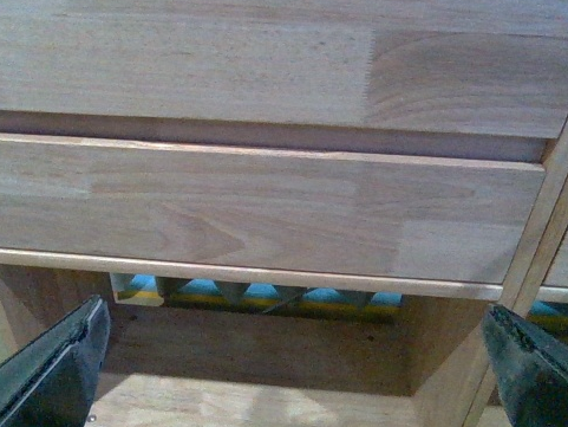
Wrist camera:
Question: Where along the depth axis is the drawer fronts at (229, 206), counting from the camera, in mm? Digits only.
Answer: 445

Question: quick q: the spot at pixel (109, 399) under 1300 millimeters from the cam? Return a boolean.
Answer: true

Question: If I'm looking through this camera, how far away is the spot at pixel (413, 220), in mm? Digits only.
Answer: 445

